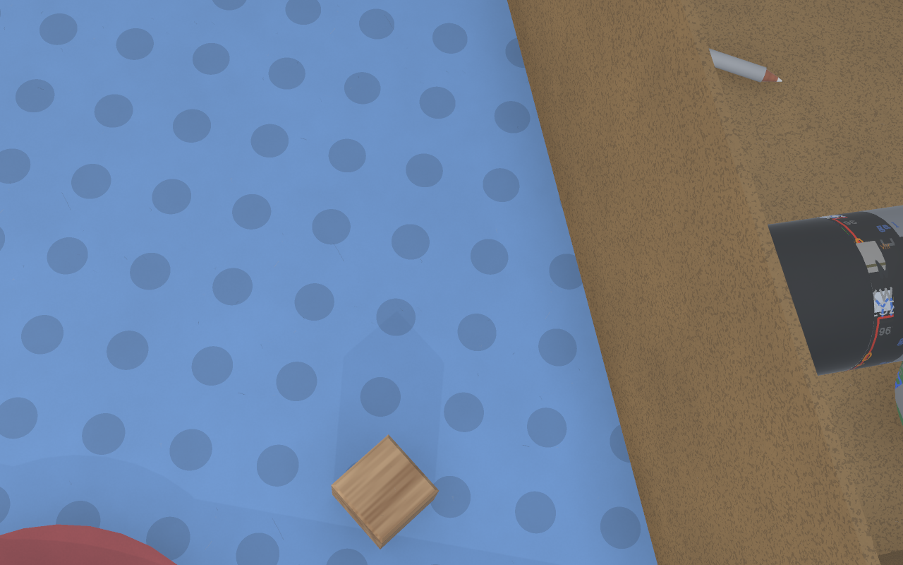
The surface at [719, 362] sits 41.1 cm from the camera.
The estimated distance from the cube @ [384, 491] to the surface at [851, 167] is 34.9 cm.
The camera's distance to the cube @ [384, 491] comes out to 49.7 cm.
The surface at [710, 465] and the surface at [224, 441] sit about 25.0 cm from each other.
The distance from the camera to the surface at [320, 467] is 53.5 cm.
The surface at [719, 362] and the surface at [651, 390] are 9.0 cm apart.
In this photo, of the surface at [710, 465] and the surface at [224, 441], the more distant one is the surface at [224, 441].
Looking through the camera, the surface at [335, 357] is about 55.6 cm away.
